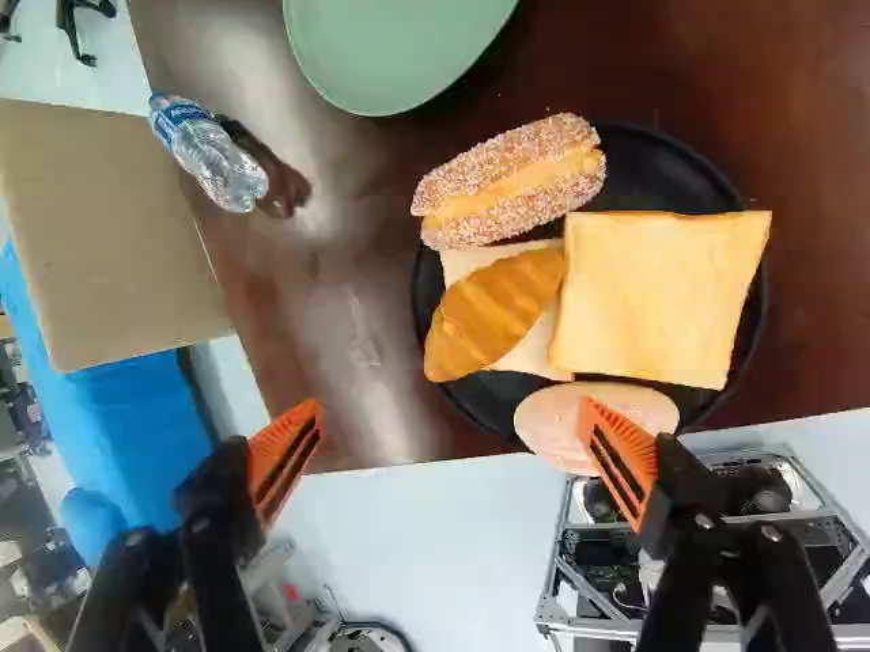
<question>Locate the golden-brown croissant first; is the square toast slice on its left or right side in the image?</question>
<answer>Right.</answer>
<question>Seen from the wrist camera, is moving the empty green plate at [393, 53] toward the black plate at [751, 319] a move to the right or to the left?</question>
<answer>Right.</answer>
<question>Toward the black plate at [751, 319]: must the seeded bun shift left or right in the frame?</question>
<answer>Right.</answer>
